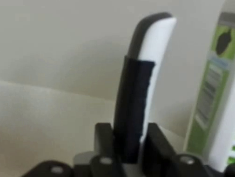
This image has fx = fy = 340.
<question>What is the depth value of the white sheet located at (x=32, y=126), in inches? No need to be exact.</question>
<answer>~12 inches</answer>
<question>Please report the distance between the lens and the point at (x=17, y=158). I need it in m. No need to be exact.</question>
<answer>~0.35 meters</answer>
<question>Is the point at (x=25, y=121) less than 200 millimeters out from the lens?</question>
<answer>No</answer>
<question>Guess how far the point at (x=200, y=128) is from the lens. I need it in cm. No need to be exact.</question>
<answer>~16 centimeters</answer>
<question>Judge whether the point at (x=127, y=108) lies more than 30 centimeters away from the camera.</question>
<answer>No</answer>
